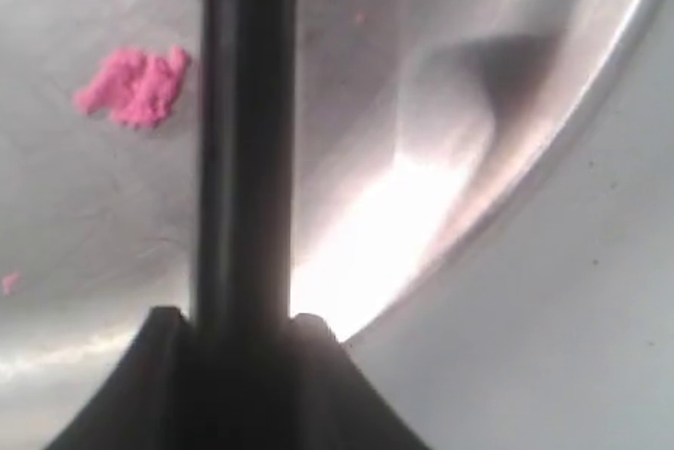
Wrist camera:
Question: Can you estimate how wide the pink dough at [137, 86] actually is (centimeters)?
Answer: 1.4 centimeters

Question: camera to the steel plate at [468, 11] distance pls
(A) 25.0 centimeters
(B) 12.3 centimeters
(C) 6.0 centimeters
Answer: B

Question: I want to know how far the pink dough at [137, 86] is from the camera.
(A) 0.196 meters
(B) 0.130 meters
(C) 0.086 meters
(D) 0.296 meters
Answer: B

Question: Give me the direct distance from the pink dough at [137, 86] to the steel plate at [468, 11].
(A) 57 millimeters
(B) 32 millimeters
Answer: A

